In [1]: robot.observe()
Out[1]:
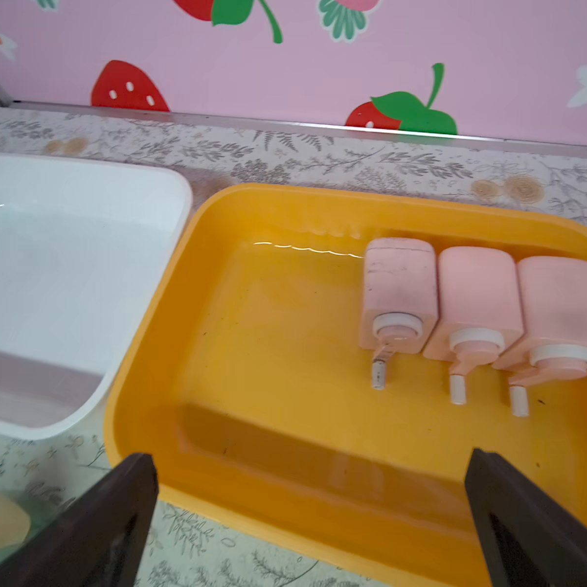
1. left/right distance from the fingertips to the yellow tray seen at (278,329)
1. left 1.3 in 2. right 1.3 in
1.
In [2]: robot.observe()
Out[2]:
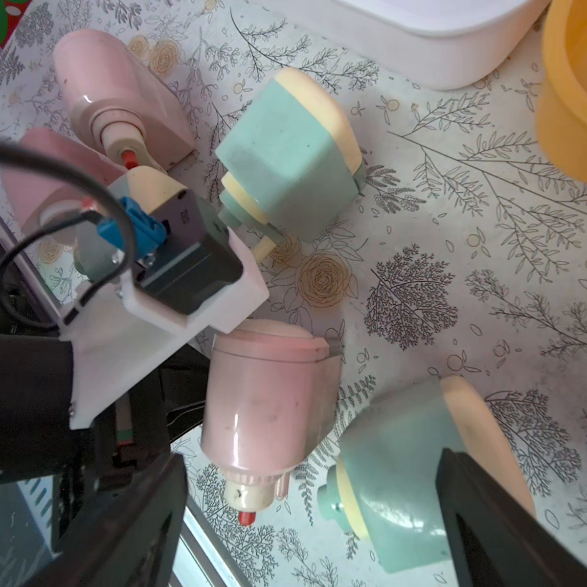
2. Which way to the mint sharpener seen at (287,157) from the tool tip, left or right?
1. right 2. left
2.
